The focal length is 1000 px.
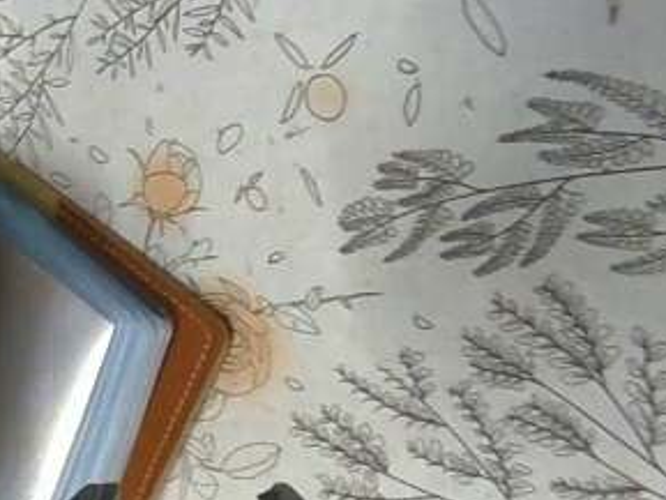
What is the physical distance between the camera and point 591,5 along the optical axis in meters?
0.173

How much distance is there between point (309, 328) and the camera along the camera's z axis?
220 mm

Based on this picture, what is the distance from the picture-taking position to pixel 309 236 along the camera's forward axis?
21.3cm

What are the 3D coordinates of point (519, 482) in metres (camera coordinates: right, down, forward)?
(0.037, 0.047, 0.204)

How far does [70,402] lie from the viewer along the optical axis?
0.242 m

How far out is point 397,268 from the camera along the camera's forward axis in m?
0.205

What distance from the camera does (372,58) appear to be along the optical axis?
0.195 m

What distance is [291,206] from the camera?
0.701ft

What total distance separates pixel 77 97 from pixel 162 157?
0.028 metres

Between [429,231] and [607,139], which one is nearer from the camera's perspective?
[607,139]

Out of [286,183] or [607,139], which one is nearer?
[607,139]

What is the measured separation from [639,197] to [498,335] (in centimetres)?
3.7

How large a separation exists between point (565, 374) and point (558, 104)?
5.0 cm

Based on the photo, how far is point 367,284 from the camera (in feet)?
0.686

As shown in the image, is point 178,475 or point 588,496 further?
point 178,475

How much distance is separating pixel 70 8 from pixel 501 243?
0.112 m

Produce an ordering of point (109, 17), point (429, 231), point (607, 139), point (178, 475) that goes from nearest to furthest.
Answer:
1. point (607, 139)
2. point (429, 231)
3. point (109, 17)
4. point (178, 475)

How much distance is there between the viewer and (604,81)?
6.90 inches

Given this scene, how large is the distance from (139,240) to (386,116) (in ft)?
0.241

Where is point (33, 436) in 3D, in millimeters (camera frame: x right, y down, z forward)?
(-80, 49, 255)

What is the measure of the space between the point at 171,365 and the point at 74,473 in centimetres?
4.3

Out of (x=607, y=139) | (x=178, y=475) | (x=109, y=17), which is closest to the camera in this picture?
(x=607, y=139)

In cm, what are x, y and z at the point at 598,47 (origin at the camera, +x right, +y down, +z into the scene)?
(4.2, -3.2, 17.4)
